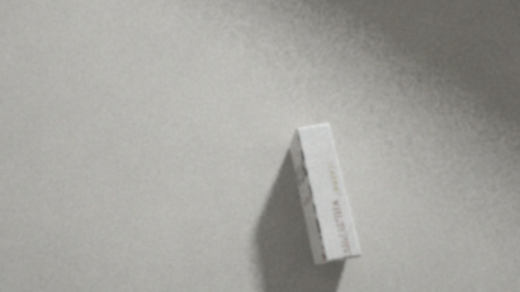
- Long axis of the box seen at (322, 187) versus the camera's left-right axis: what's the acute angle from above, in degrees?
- about 80°
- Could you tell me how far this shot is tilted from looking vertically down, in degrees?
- about 18°
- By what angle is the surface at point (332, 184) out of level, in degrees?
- about 0°
